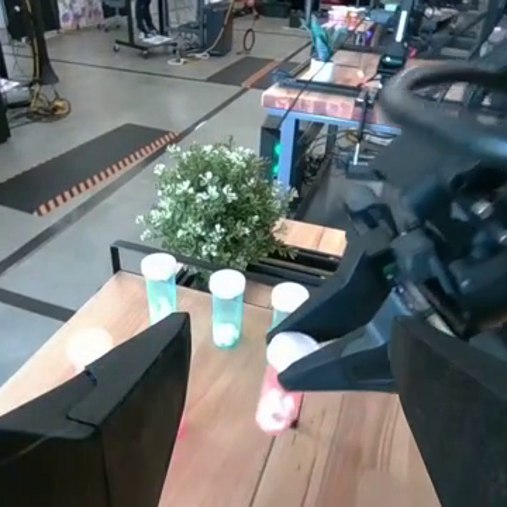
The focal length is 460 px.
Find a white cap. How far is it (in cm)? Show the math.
Position in the image: (228, 280)
Edges: (209, 284), (244, 284)
Size in pixels = 244 - 209 = 35 px
Physical size ≈ 2.7 cm
Depth = focal length × physical size / size in pixels = 460 × 2.7 / 35 = 35.5 cm
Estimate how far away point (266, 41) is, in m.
5.632
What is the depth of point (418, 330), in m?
0.096
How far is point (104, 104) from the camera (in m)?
3.907
